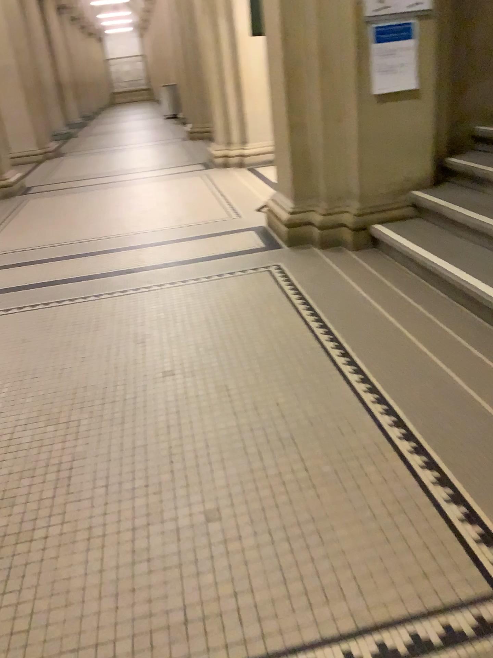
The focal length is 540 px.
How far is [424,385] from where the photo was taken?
7.11 feet

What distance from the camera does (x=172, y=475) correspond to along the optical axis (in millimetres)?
1833

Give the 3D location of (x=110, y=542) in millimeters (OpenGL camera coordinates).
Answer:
(-395, -645, -1590)

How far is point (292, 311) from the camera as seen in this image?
297 centimetres

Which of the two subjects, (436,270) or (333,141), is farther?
(333,141)

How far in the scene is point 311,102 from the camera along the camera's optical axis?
3.68 m

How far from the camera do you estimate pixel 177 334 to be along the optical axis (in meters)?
2.87

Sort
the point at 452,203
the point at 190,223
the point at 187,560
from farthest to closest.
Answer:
the point at 190,223
the point at 452,203
the point at 187,560

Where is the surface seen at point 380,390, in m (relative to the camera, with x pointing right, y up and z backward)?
(0.54, -0.27, -2.16)

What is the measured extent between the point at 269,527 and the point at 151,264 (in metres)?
2.76

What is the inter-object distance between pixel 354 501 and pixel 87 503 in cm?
84

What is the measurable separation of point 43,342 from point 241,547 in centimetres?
187

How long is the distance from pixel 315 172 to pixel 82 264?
190 centimetres

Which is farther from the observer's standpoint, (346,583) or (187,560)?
(187,560)

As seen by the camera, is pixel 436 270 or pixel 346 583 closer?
pixel 346 583

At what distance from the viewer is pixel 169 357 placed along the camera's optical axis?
2.63m

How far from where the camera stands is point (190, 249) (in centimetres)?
427

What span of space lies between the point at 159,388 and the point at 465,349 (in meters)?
1.36

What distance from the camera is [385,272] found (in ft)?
11.0

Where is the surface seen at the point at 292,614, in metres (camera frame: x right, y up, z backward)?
(0.11, -0.71, -1.32)

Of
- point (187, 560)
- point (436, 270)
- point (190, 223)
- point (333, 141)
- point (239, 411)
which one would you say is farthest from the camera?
point (190, 223)

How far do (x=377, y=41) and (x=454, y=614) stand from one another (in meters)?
3.12

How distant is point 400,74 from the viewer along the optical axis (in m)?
3.35
